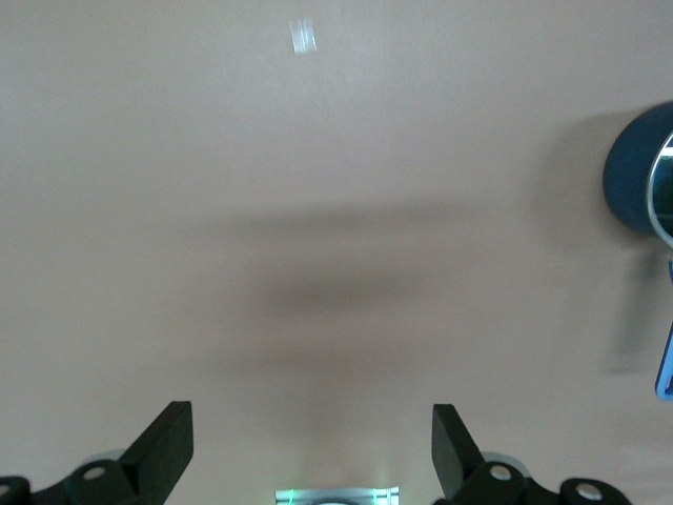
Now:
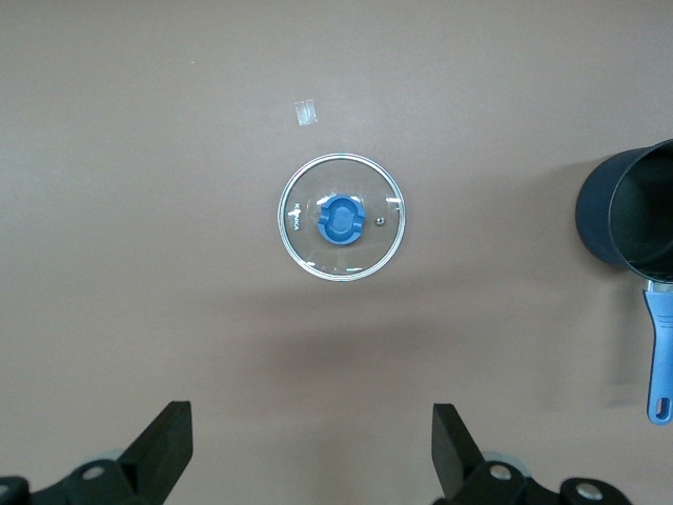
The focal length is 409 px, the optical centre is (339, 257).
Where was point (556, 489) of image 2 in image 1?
on the gripper
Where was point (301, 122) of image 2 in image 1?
[296, 48]
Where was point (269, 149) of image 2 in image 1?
[259, 81]
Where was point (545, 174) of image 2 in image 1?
[576, 123]
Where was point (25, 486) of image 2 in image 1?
on the gripper
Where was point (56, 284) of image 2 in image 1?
[15, 231]
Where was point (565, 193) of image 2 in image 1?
[596, 146]
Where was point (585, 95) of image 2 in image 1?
[637, 27]
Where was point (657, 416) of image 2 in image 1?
[665, 391]
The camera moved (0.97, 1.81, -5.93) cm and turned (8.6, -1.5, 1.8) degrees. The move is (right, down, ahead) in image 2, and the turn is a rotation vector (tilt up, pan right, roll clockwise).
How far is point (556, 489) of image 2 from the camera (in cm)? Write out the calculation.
Match in image 1: it moves with the camera, so can't triangulate
Depth ≈ 58.6 cm
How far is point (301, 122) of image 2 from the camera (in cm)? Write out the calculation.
Match in image 1: (296, 48)
Lens distortion: small
Corrected for the turn = (296, 48) rotated by (-8.6, 1.5, -1.8) degrees = (304, 122)
Shift in x = 304 - 301 = 3 px, too small to triangulate
Depth ≈ 53.7 cm
